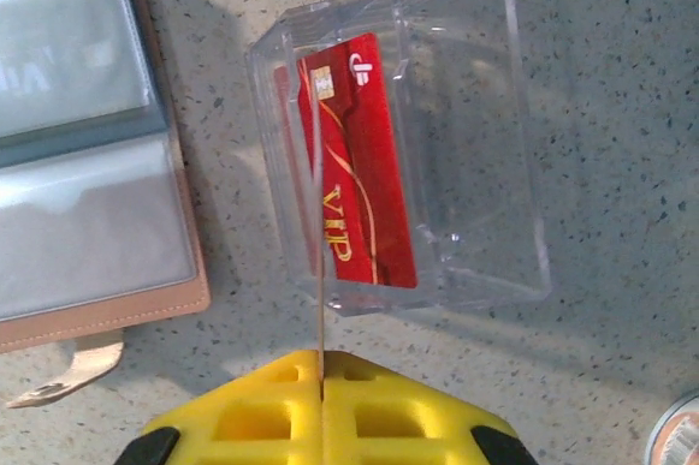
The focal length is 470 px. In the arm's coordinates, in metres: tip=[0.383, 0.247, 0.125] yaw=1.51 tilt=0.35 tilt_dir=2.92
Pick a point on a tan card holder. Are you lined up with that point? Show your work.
Tan card holder: pixel (47, 232)
Going straight down, the gripper lands at: (306, 250)
Offset right in the picture ≈ -0.104 m
Offset up in the picture ≈ 0.013 m
Picture right, in the arm's axes = (cos(yaw), sin(yaw)) = (cos(1.51), sin(1.51)) = (0.061, 0.998)
Picture up, in the arm's axes = (-sin(yaw), cos(yaw)) = (-0.998, 0.061)
Move = offset right × picture right + offset up × picture up = -0.104 × (0.061, 0.998) + 0.013 × (-0.998, 0.061) = (-0.019, -0.103) m
Goal = tip + move = (0.383, 0.247) + (-0.019, -0.103) = (0.364, 0.144) m
Length of the move = √((-0.019)² + (-0.103)²) = 0.105 m
Lined up (within 0.02 m)? 0.105 ≥ 0.02, so no
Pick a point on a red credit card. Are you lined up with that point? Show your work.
Red credit card: pixel (363, 202)
Going straight down, the gripper lands at: (306, 250)
Offset right in the picture ≈ 0.018 m
Offset up in the picture ≈ 0.026 m
Picture right, in the arm's axes = (cos(yaw), sin(yaw)) = (cos(1.51), sin(1.51)) = (0.061, 0.998)
Picture up, in the arm's axes = (-sin(yaw), cos(yaw)) = (-0.998, 0.061)
Move = offset right × picture right + offset up × picture up = 0.018 × (0.061, 0.998) + 0.026 × (-0.998, 0.061) = (-0.025, 0.020) m
Goal = tip + move = (0.383, 0.247) + (-0.025, 0.020) = (0.358, 0.267) m
Length of the move = √((-0.025)² + 0.020²) = 0.032 m
Lined up (within 0.02 m)? 0.032 ≥ 0.02, so no
